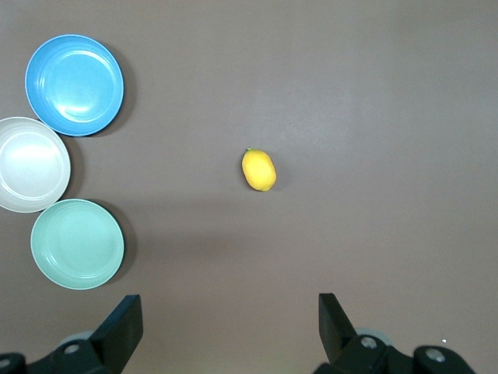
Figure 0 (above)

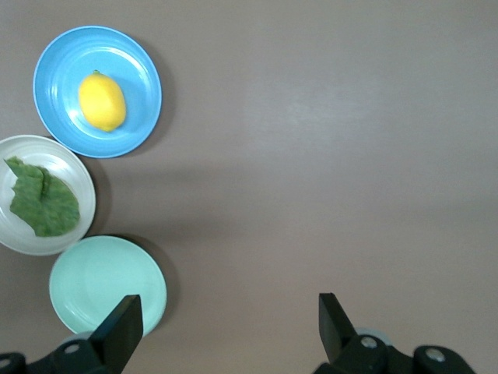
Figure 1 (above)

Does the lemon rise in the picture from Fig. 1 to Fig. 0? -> no
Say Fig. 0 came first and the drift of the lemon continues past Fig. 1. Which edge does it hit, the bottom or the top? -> the top
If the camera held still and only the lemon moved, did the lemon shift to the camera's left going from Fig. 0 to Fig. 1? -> yes
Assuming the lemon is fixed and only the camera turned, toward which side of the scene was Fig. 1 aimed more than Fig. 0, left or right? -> right
